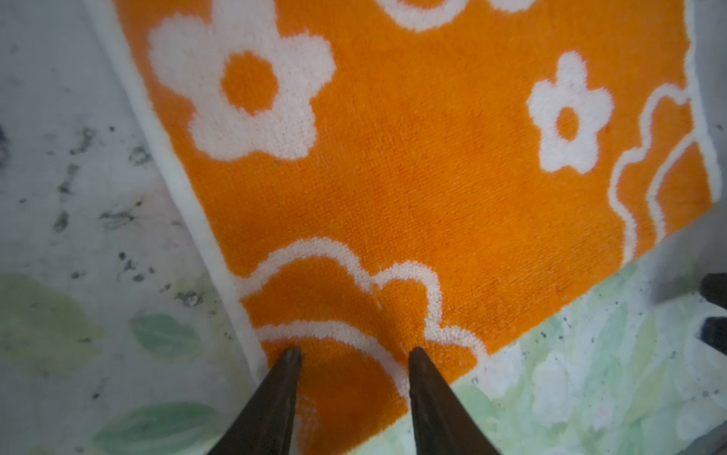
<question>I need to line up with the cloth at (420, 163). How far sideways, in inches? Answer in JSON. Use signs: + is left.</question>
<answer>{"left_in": -1.1}</answer>
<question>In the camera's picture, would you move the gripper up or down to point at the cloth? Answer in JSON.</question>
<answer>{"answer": "up"}</answer>
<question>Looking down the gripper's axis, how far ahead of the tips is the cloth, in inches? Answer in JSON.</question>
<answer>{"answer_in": 1.4}</answer>
